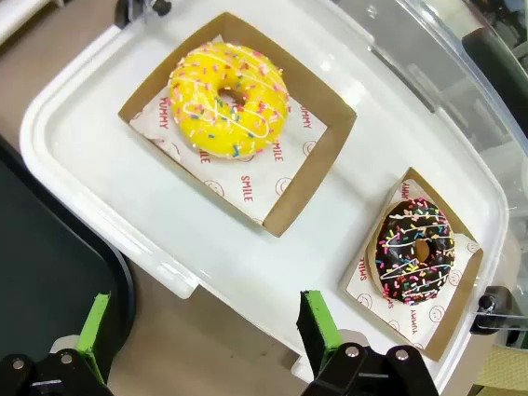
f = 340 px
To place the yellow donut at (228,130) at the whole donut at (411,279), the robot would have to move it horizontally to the right in the image.
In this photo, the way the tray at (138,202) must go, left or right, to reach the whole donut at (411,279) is right.
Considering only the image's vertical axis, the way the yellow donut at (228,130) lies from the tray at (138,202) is up.
